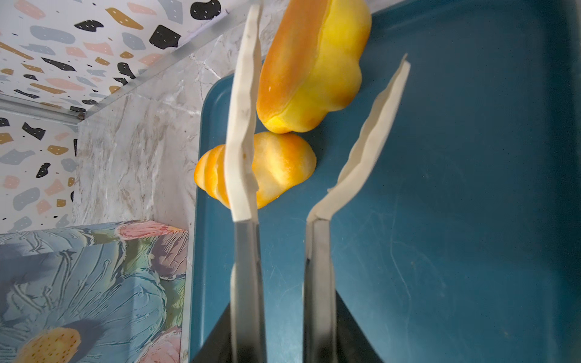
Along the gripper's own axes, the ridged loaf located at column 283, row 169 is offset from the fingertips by 0.0 cm to the left, 2.9 cm up and 6.9 cm forward.
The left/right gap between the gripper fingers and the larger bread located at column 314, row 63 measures 1.6 cm to the right.
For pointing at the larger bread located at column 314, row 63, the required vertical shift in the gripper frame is up.
